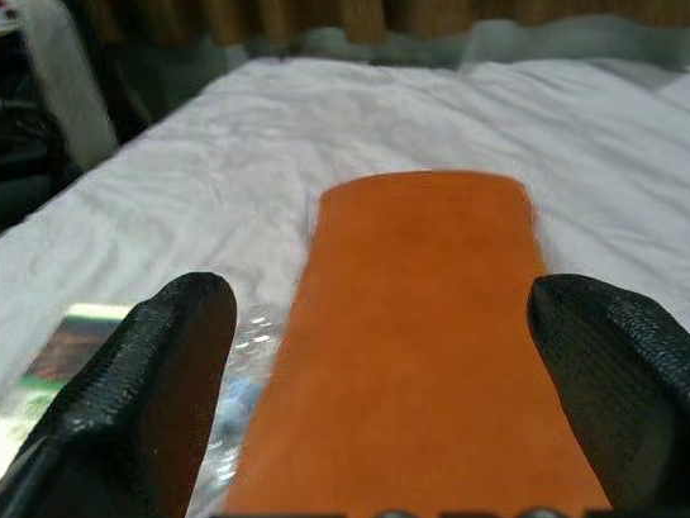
closer to camera: point 557,123 or point 176,265? Answer in a sentence.
Of point 557,123 and point 176,265, the one in front from the camera's view is point 176,265.
closer to camera: point 639,167 or point 461,137? Answer in a sentence.
Of point 639,167 and point 461,137, the one in front from the camera's view is point 639,167.
closer to camera: point 401,164 or point 275,232? Answer in a sentence.
Of point 401,164 and point 275,232, the one in front from the camera's view is point 275,232.
